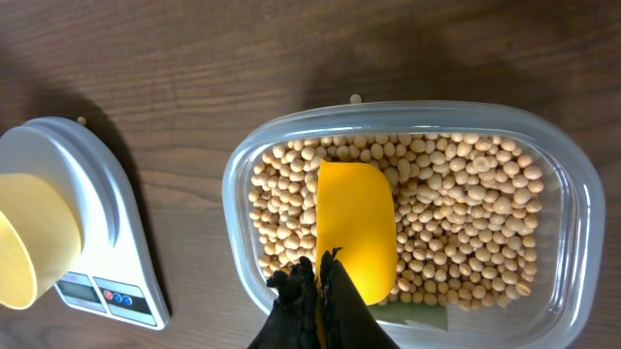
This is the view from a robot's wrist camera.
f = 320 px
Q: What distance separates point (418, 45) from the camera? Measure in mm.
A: 177 mm
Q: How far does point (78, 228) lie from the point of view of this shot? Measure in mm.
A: 277 mm
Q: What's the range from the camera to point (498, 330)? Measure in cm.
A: 15 cm
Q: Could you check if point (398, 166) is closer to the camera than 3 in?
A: Nope
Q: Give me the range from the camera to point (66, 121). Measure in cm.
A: 27 cm
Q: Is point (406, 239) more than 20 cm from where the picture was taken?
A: Nope
